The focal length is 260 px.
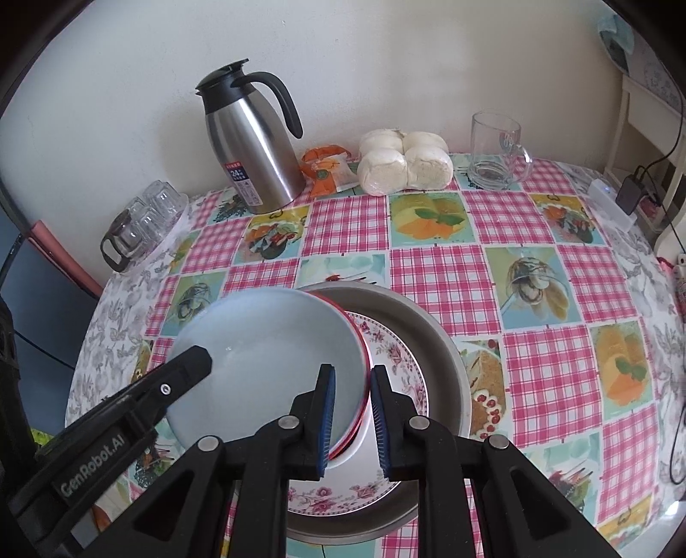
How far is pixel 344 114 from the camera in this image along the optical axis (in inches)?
16.67

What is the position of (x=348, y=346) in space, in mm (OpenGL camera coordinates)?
(0, -23, -134)

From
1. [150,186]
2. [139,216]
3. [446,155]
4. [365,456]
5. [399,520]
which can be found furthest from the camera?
[150,186]

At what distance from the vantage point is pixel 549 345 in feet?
0.74

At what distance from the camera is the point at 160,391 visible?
0.10 metres

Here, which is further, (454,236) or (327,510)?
(454,236)

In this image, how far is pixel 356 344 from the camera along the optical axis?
130mm

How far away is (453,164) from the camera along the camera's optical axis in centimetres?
41.4

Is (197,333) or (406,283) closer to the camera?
(197,333)

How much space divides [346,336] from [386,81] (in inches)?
19.06

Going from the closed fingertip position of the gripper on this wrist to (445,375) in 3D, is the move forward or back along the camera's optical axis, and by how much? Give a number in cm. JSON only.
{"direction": "forward", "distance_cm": 6.3}

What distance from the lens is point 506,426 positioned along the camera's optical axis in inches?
7.86

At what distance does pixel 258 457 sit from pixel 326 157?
46.8cm

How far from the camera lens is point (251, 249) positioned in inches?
15.57

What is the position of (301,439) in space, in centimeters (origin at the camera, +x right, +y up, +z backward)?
(-1.4, -4.2, -7.3)

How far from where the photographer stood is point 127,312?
16.18 inches

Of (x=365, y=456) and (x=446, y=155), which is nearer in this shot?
(x=365, y=456)

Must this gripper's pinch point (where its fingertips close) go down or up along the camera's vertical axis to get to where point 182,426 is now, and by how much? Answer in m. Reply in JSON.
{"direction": "down", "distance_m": 0.030}

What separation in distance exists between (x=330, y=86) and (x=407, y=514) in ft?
1.99

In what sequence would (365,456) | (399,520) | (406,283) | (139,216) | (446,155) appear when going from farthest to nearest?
(139,216) > (446,155) > (406,283) > (365,456) > (399,520)

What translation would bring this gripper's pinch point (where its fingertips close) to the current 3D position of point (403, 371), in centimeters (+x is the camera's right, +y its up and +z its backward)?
(4.5, -2.1, -8.1)

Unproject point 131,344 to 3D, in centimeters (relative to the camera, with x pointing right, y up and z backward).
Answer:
(-40.2, -7.8, -36.2)

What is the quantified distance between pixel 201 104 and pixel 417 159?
1.551ft

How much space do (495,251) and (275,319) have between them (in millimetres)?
284

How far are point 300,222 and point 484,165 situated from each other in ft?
1.05

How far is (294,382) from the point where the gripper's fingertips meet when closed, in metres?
0.04

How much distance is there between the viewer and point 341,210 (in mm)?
393
